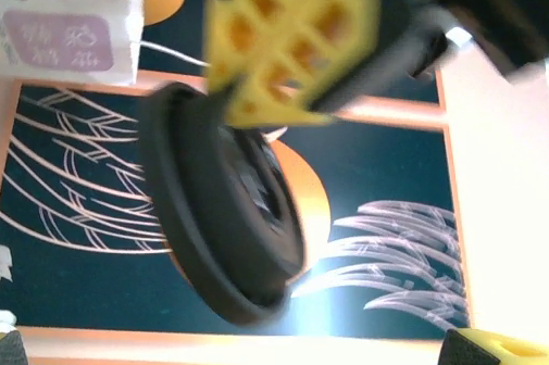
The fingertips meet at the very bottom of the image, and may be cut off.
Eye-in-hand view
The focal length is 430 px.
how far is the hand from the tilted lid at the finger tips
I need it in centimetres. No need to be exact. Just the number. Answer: 3
